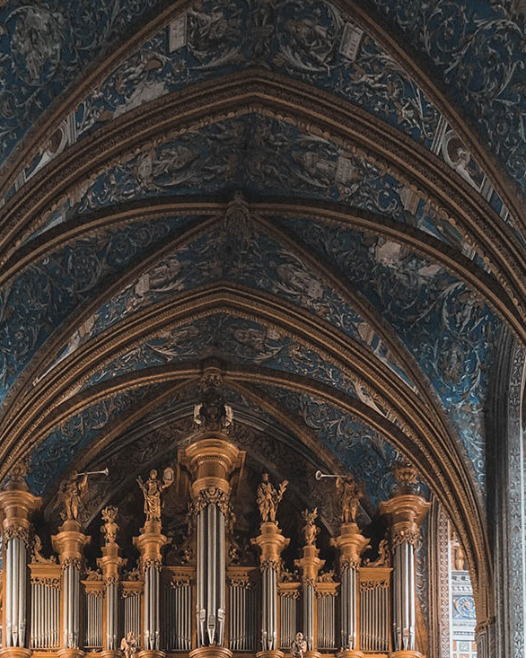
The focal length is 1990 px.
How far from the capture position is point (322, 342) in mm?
35187

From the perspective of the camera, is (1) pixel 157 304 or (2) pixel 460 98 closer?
(2) pixel 460 98

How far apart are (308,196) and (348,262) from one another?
2014 millimetres

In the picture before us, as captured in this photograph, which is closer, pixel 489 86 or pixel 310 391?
pixel 489 86

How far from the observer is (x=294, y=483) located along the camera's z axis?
39.8 m

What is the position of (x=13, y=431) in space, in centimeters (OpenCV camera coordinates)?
(-435, 178, 3466)

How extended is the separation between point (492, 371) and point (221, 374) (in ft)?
20.4

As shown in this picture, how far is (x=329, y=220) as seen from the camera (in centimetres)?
3177

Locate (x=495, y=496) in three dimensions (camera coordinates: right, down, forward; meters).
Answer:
(3.97, 2.86, 34.05)

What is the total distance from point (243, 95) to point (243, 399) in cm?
1157

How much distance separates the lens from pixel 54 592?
1488 inches

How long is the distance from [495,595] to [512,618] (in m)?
0.80

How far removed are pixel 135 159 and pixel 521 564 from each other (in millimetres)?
9474

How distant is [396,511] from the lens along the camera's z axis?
125ft

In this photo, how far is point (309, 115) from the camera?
29.0 metres

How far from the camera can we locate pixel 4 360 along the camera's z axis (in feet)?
111

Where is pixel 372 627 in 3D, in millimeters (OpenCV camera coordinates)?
(2073, 5657, 37764)

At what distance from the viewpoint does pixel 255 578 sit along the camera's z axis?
38046mm

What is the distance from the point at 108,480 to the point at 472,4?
16.3m

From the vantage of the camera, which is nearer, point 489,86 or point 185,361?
point 489,86

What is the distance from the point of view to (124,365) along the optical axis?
37441 millimetres
